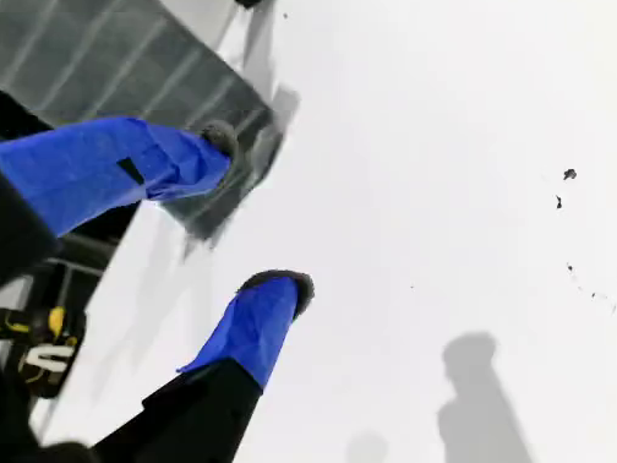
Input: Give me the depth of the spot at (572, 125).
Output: 16 centimeters
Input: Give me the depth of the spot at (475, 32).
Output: 22 centimeters
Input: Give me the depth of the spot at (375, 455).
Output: 18 centimeters
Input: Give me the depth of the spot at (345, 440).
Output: 20 centimeters
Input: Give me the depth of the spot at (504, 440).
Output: 14 centimeters
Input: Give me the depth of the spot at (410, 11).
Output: 27 centimeters
